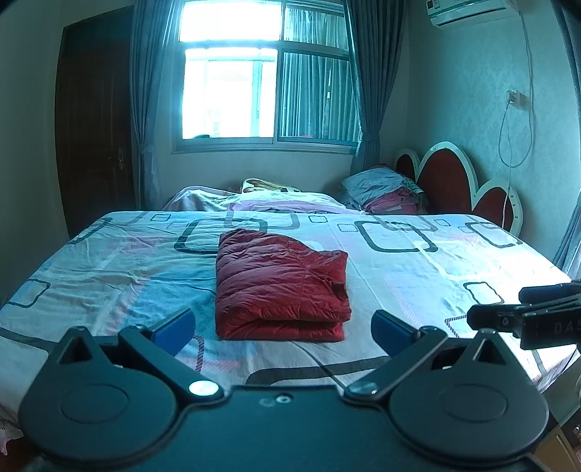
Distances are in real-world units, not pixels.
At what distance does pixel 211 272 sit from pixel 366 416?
1.008 ft

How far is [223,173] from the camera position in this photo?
2.11 meters

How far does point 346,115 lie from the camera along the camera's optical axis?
2.14 m

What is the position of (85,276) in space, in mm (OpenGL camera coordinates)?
(-264, -40, -289)

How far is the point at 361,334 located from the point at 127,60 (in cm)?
247.6

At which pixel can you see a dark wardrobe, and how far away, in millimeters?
[94, 127], 1728 millimeters

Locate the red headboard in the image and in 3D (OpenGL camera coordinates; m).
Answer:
(446, 181), at (1.115, 0.443, -1.594)

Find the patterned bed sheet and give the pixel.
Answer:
(108, 268)

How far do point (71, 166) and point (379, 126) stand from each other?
2.76m

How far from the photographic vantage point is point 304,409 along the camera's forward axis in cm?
5.4

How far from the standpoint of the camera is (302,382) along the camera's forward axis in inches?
7.47

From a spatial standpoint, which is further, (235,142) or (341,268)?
(235,142)

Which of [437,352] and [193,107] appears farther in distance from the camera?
[193,107]

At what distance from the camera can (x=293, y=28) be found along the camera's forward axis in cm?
176.1

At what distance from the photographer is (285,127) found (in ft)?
6.95

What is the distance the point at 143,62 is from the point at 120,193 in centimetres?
111.1

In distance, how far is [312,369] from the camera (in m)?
0.20

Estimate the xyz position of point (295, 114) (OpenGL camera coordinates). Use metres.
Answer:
(0.086, 1.095, -2.085)

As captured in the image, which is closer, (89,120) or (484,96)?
(484,96)

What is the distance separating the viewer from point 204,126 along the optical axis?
2.05m
